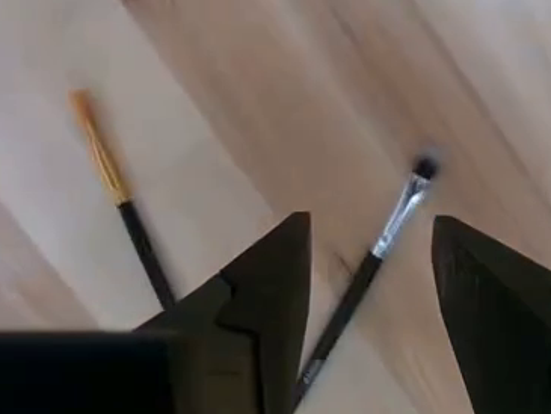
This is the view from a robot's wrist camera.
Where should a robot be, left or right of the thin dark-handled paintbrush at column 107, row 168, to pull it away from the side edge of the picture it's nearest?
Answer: Right.
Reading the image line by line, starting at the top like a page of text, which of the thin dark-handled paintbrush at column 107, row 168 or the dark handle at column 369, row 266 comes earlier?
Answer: The thin dark-handled paintbrush.
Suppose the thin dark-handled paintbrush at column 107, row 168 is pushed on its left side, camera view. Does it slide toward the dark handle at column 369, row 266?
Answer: Yes.
